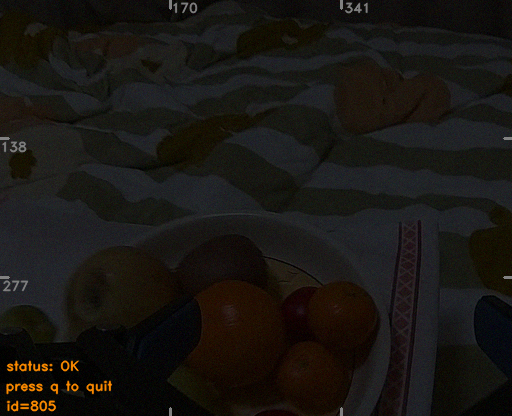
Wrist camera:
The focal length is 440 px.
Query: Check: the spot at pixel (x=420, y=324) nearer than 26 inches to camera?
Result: yes
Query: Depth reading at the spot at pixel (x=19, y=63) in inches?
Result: around 41.5 inches
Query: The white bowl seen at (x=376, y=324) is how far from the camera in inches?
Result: around 9.3 inches
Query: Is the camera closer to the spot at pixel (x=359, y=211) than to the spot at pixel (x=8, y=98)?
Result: yes
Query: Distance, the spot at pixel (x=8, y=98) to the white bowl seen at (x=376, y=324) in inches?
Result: around 42.7 inches
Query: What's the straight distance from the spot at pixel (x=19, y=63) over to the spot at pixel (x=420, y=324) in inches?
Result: around 46.7 inches
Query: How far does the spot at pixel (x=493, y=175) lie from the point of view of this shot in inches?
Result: around 23.9 inches
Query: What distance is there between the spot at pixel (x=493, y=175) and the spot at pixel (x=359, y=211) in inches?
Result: around 8.6 inches
